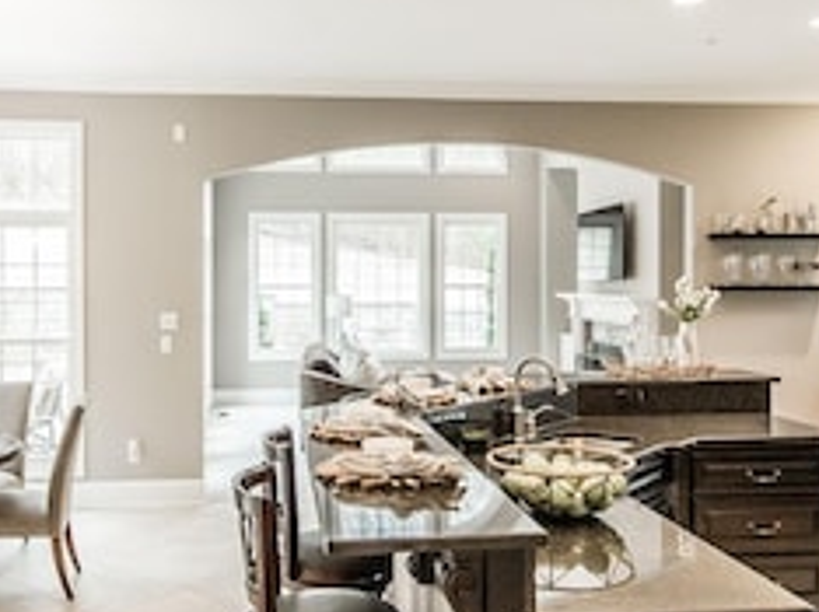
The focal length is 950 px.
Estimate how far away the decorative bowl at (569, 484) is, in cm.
243.9
